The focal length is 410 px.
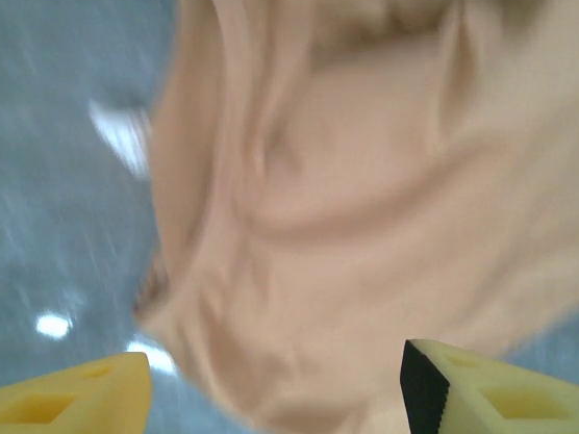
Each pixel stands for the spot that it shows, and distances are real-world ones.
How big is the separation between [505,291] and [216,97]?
0.218 m

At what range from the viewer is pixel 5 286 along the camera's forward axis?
0.220 meters

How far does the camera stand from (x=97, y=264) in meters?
0.226

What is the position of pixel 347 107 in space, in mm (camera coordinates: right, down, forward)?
(33, -62, 233)

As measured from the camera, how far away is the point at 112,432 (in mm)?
73

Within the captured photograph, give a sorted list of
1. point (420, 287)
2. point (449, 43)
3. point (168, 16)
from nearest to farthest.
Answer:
point (168, 16) < point (449, 43) < point (420, 287)

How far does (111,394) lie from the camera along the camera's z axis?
0.072m

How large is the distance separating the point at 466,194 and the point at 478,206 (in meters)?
0.012

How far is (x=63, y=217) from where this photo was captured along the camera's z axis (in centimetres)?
21.8

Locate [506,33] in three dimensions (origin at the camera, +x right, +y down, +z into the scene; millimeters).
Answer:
(126, -107, 240)

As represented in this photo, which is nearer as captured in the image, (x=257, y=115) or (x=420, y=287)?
(x=257, y=115)

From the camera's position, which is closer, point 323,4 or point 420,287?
point 323,4

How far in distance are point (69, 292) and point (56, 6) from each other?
0.502ft

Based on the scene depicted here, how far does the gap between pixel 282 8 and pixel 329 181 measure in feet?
0.321

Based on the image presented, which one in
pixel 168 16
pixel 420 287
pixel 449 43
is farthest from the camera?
pixel 420 287

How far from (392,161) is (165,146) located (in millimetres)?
130

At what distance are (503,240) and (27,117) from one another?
0.286 m

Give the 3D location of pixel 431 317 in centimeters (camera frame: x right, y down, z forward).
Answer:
(9.0, 6.4, 26.5)

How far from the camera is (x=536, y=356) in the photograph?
0.930 feet

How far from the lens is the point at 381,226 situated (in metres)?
0.249

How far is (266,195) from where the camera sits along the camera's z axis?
0.769ft

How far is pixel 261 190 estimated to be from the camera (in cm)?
23.4
